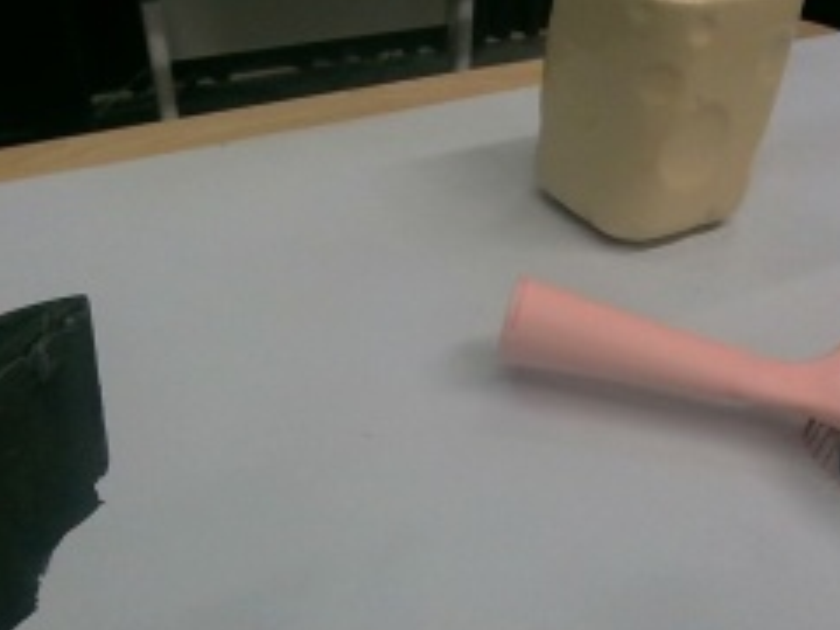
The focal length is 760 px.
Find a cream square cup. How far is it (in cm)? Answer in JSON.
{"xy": [673, 26], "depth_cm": 28.8}
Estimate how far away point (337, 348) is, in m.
0.289
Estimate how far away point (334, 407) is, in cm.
26.3
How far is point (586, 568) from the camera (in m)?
0.212
